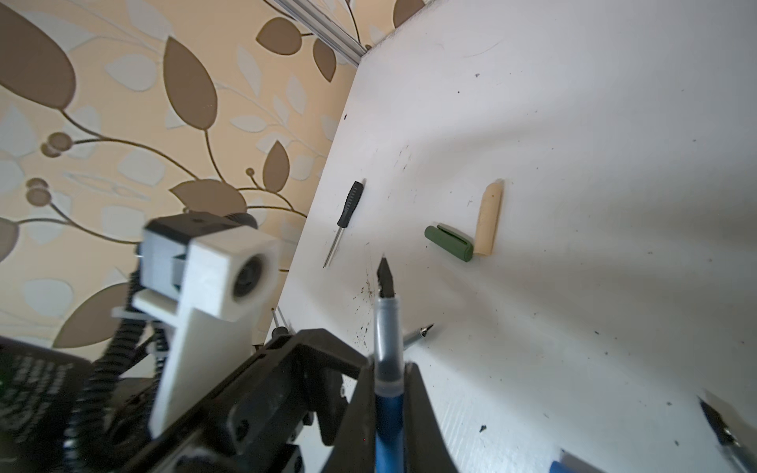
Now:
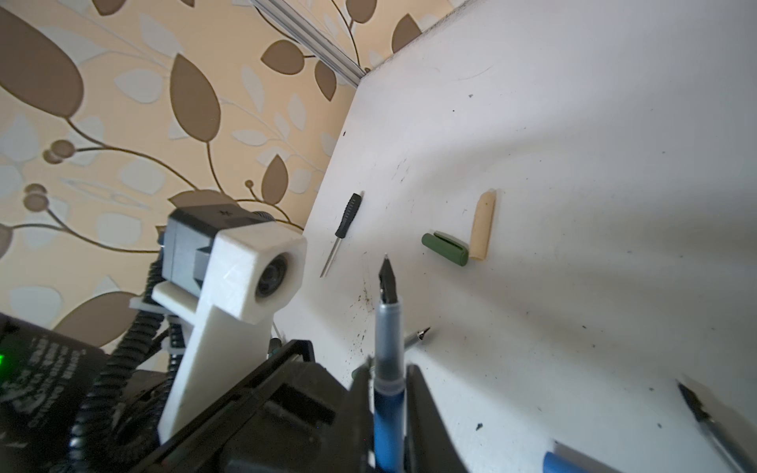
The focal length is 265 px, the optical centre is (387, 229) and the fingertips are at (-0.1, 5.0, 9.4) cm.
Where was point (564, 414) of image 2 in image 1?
[572, 422]
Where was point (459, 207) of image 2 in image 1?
[463, 198]
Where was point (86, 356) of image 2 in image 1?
[74, 370]
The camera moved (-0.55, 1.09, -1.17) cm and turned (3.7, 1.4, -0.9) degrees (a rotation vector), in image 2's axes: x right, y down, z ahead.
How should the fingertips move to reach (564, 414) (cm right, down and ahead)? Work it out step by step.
In image 1: (572, 422)
Lens distortion: small
Corrected for the turn = (572, 422) rotated by (-3.7, -1.4, 0.9) degrees = (568, 449)
Parallax in y = 449 − 414 = 35 px
Pixels from centre = 449 − 229 = 220 px
Depth = (focal length × move down − pixels from centre × move ahead) ÷ parallax = (265 × 1.09 − 220 × (-1.17)) ÷ 35 = (288.85 − (-257.4)) ÷ 35 = 546.25 ÷ 35 = 15.6 cm
Right of the camera ≈ 10.4 cm
Down from the camera ≈ 10.2 cm
Offset = (right, down, depth) − fingertips = (10.4, 10.2, 15.6) − (-0.1, 5.0, 9.4) = (10.5, 5.2, 6.2) cm
Would closing now pinch that exact spot? no
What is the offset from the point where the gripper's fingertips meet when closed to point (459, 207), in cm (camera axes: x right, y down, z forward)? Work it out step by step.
In image 1: (463, 198)
Lens distortion: small
Corrected for the turn = (463, 198) rotated by (-3.7, -1.4, 0.9) degrees = (456, 217)
Parallax in y = 217 − 207 = 10 px
Pixels from centre = 217 − 229 = -12 px
Depth = (focal length × move down − pixels from centre × move ahead) ÷ parallax = (265 × 1.09 − (-12) × (-1.17)) ÷ 10 = (288.85 − 14.04) ÷ 10 = 274.81 ÷ 10 = 27.5 cm
Right of the camera ≈ 7.4 cm
Down from the camera ≈ -2.1 cm
Offset = (right, down, depth) − fingertips = (7.4, -2.1, 27.5) − (-0.1, 5.0, 9.4) = (7.5, -7.1, 18.1) cm
Would closing now pinch that exact spot? no
